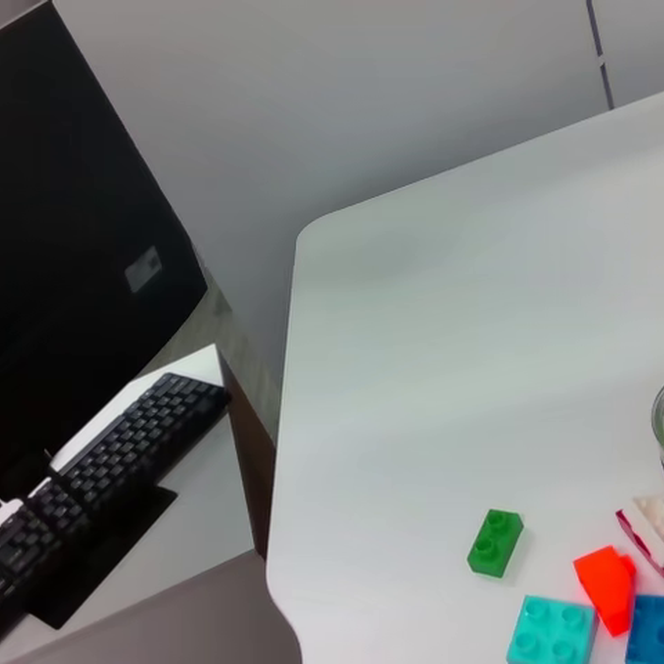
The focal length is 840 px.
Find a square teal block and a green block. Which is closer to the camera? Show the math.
Square teal block: at (554, 632), depth: about 35.6 cm
Green block: at (501, 529), depth: about 40.1 cm
Depths: 35.6 < 40.1
Answer: square teal block
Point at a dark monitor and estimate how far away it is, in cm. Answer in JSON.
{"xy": [47, 269], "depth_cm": 79.2}
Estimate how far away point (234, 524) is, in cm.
78.8
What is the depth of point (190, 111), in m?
0.73
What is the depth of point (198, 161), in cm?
75.4
